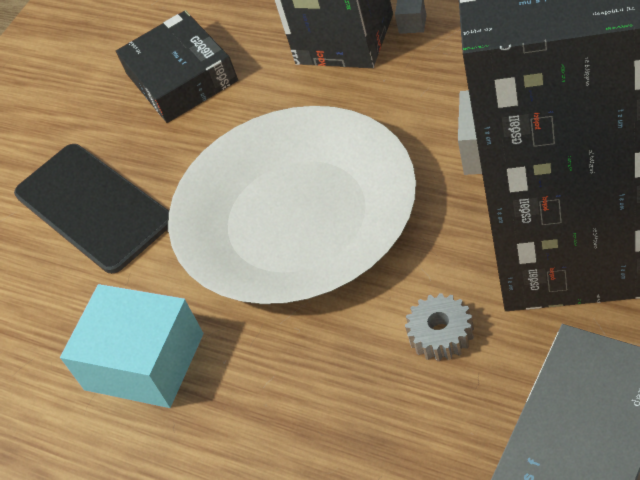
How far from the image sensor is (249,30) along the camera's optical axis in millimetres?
1017

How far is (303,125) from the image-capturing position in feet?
2.968

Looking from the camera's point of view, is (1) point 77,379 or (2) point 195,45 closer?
(1) point 77,379

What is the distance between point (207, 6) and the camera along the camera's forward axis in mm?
1051

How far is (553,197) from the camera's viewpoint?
2.233ft

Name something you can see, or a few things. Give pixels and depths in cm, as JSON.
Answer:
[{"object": "block", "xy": [133, 345], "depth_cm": 77.3}]

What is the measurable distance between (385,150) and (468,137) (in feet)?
0.229

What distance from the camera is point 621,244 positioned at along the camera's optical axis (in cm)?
71.5

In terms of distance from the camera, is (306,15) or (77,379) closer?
(77,379)

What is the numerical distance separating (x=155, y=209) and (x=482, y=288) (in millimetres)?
270

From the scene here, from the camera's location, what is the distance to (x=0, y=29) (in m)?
2.202

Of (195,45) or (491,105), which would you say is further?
(195,45)

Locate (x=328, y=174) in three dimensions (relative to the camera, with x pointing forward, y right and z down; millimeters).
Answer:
(885, 7, -51)

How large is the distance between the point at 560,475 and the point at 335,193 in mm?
334

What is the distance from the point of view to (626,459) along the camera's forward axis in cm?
59.8

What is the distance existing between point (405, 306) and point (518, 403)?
0.364ft

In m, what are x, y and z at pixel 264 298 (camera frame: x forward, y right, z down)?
(0.801, -0.039, 0.041)

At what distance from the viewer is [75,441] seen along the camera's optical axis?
0.789m
